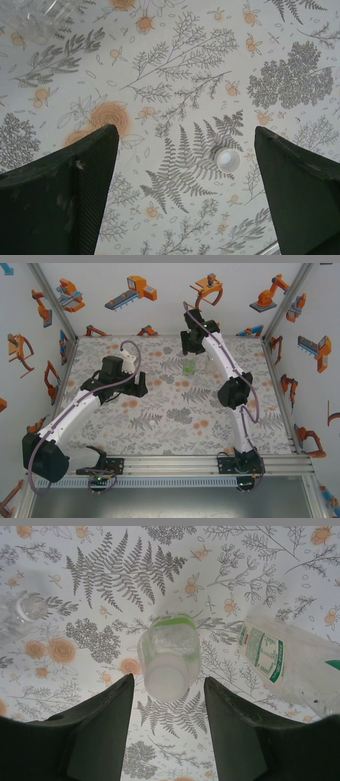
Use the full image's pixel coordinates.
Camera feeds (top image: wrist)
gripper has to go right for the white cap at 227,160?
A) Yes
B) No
A) Yes
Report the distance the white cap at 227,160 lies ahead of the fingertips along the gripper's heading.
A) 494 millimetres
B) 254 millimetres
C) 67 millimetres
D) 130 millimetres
C) 67 millimetres
